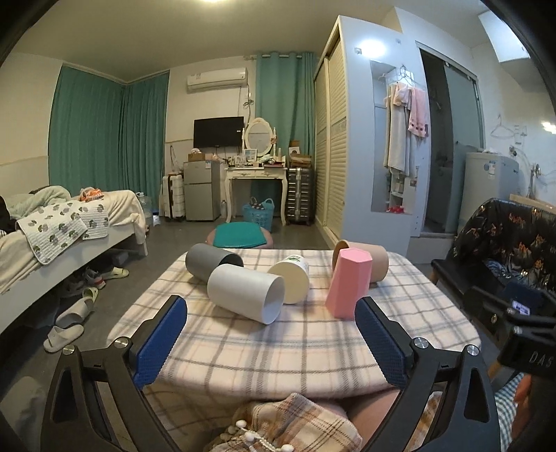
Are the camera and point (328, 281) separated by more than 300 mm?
Yes
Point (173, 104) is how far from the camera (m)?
2.585 m
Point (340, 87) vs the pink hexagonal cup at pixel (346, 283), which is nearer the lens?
The pink hexagonal cup at pixel (346, 283)
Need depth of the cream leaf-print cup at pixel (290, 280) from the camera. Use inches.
12.8 in
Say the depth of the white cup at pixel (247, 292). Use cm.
27.1 cm
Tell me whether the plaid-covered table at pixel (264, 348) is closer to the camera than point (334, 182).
Yes
